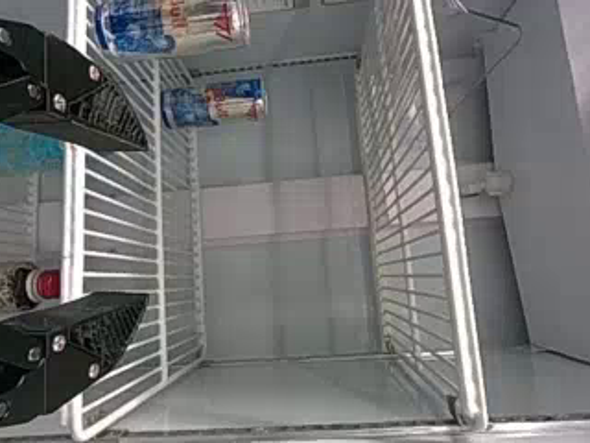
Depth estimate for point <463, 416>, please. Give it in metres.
0.282 m
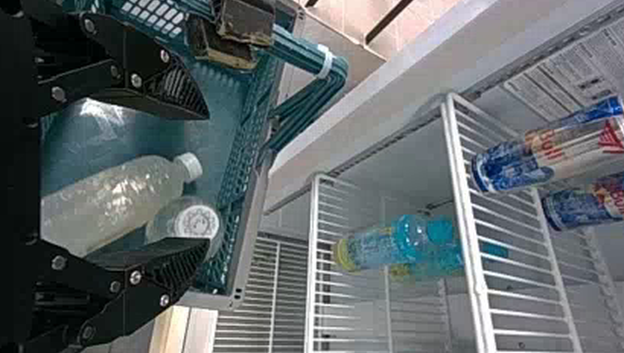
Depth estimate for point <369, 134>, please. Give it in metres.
0.494 m
